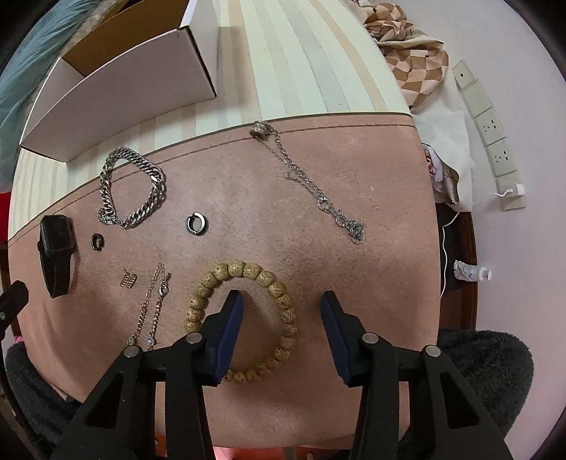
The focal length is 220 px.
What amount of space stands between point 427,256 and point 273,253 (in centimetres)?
10.7

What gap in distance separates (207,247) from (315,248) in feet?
0.214

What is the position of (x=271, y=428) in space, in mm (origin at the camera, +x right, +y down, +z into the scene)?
(-7, 146, 123)

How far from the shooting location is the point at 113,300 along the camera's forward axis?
12.7 cm

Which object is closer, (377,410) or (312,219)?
(377,410)

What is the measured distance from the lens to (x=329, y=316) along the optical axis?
0.103 metres

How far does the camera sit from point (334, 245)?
12.8cm

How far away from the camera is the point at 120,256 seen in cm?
12.8

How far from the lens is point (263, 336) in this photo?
12.6 cm

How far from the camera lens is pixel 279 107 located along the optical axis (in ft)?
0.429

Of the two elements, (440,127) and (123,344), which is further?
(440,127)

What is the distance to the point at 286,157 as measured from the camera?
5.10 inches

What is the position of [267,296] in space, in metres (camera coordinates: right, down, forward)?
(-0.008, 0.033, 0.127)

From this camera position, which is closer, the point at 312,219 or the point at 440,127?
the point at 312,219

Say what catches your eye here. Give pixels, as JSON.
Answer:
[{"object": "checked cloth", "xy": [414, 57]}, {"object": "wooden bead bracelet", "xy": [279, 301]}, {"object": "silver chain bracelet", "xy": [132, 187]}]

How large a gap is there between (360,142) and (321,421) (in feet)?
0.681

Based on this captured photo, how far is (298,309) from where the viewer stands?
127mm

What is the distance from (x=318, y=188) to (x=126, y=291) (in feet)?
0.498
